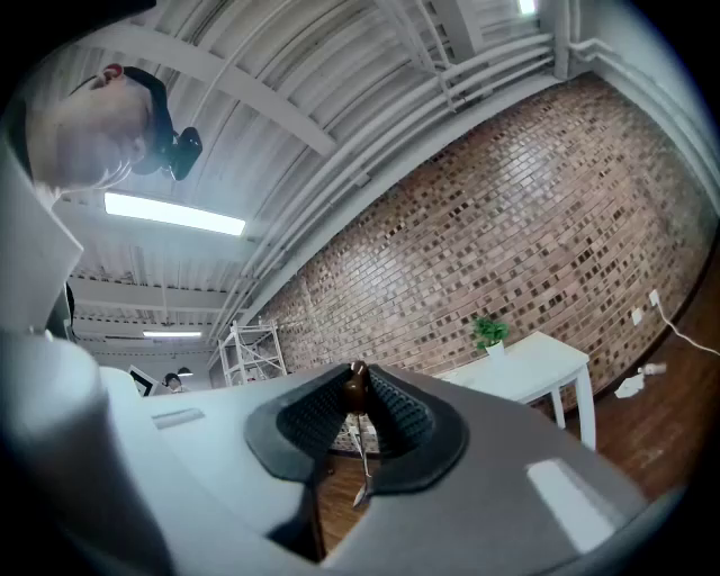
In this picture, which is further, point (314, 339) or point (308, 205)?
point (314, 339)

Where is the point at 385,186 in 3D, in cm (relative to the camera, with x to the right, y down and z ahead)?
(24.1, -96.6, 154.0)

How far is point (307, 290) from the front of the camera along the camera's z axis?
6.630ft

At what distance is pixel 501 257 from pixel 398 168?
123.5 centimetres

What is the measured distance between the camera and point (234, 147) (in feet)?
3.605

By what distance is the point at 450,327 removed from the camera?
110.5cm

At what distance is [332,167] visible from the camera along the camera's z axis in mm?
1278

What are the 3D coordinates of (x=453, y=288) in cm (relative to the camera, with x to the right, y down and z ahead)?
(66.2, 3.5, 112.2)

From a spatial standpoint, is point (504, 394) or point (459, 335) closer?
point (504, 394)

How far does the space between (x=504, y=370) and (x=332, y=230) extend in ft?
6.329

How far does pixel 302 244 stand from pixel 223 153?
139.9 cm

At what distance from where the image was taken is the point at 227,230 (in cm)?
127.0

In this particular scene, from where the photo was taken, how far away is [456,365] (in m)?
1.047

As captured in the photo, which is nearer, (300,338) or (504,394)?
(504,394)

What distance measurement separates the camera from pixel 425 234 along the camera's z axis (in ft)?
4.196

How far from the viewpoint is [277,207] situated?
6.192 ft

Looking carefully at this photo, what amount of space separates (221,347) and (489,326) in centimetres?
338.1
